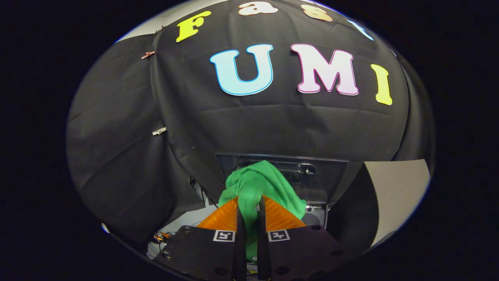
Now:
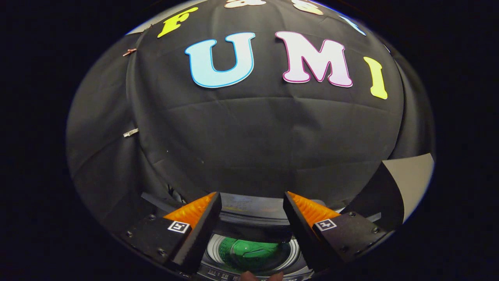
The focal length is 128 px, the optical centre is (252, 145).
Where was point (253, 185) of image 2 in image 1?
hidden
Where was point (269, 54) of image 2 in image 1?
[286, 66]
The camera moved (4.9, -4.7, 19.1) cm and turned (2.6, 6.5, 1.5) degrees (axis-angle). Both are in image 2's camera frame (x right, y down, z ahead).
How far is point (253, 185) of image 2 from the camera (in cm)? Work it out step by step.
In image 1: hidden, so can't triangulate
Estimated depth ≈ 58.5 cm
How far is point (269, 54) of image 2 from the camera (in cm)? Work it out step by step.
In image 1: (286, 66)
Lens distortion: too large to triangulate
Estimated depth ≈ 32.7 cm
